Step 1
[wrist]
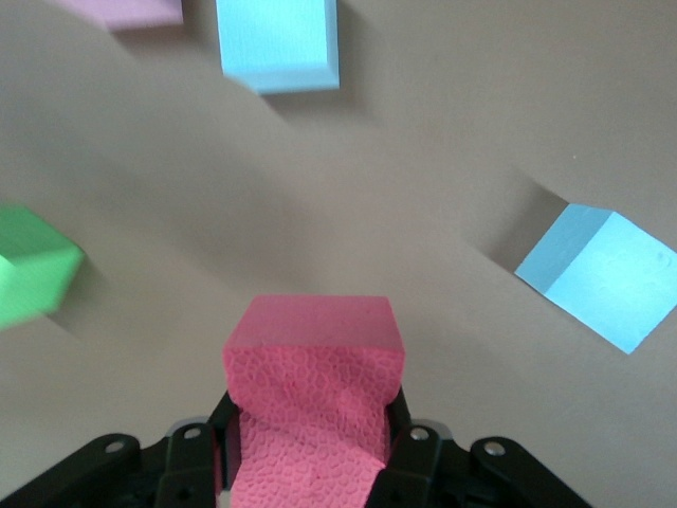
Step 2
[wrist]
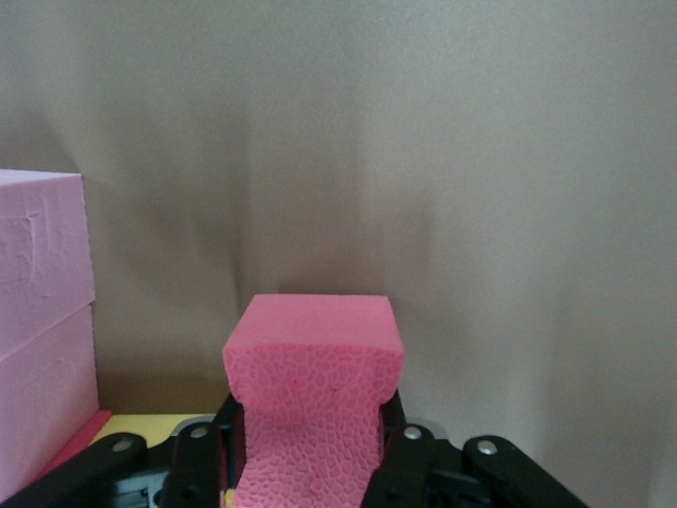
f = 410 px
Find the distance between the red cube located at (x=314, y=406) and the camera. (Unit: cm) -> That's 13.2 centimetres.
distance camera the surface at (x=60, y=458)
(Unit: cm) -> It's about 17.6 centimetres away.
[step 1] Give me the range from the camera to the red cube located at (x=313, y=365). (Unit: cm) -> Close to 12.8 centimetres.
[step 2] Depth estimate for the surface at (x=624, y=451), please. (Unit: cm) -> 21.1 centimetres, roughly.
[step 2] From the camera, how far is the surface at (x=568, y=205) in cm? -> Depth: 17.7 centimetres.
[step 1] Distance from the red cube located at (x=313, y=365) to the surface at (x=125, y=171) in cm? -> Looks like 25.9 centimetres.
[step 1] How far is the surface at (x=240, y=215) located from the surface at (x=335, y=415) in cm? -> About 20.5 centimetres apart.
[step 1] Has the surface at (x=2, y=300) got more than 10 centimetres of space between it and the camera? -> Yes.
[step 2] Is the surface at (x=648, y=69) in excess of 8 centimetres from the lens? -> Yes.
